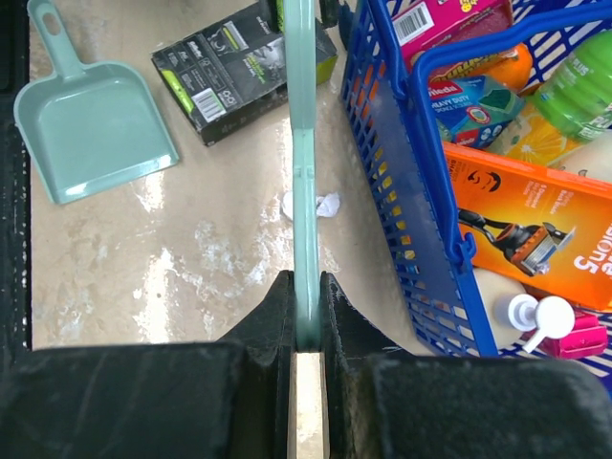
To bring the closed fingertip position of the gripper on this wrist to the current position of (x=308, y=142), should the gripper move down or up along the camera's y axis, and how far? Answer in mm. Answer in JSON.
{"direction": "up", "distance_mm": 52}

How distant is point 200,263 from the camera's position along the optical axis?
427mm

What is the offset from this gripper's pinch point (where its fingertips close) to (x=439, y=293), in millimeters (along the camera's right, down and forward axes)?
(111, 32, 177)

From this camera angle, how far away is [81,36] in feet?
1.426

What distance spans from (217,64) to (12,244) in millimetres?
292

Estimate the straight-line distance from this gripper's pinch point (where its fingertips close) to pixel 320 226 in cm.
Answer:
30.3

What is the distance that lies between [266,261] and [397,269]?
0.504 feet

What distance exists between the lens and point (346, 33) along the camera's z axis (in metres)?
0.472

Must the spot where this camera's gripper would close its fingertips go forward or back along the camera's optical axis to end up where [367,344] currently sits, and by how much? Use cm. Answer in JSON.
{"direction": "back", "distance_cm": 6.9}

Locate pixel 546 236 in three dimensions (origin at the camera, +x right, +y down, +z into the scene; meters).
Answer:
(0.193, 0.001, 0.309)

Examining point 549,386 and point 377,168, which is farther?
point 377,168

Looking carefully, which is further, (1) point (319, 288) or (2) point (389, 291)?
(2) point (389, 291)

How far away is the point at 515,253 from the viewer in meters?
0.329

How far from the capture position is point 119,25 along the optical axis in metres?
0.442

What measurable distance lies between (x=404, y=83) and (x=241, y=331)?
0.226 m

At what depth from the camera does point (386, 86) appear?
30.9cm

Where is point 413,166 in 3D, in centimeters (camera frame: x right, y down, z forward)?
(8.0, -5.5, 30.1)

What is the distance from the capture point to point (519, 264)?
331 mm

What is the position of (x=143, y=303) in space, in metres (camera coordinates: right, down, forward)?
(-0.187, 0.075, 0.413)

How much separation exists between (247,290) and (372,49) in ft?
0.913

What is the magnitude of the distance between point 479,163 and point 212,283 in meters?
0.300

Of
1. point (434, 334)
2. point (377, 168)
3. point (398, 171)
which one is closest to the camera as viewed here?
point (398, 171)

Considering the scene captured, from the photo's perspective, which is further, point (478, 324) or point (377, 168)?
point (377, 168)

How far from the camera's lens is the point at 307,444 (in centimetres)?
42.0

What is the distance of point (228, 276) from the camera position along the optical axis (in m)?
0.429

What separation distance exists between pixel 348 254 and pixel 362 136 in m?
0.139

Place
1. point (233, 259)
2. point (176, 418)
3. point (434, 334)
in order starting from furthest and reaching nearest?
point (233, 259) → point (434, 334) → point (176, 418)
